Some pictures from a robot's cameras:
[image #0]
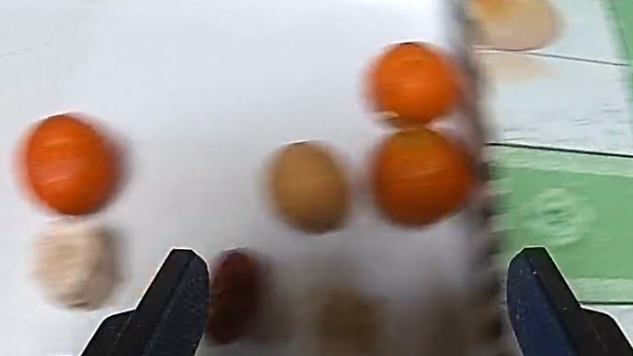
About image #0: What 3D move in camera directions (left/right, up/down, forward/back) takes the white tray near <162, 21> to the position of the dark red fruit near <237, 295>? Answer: right by 44 millimetres; down by 88 millimetres; back by 66 millimetres
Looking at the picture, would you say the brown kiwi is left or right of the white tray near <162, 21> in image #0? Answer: right
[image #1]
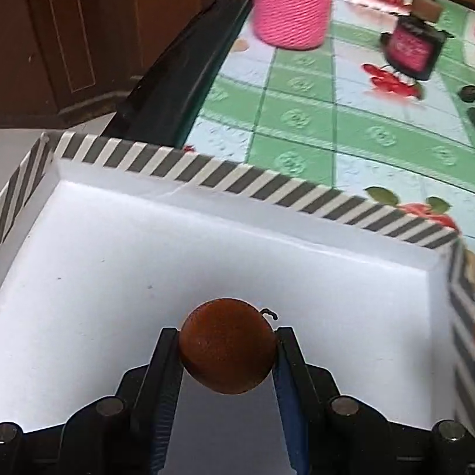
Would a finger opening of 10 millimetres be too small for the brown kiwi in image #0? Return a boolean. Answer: true
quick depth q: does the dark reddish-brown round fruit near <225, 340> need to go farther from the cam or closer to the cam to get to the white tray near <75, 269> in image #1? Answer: farther
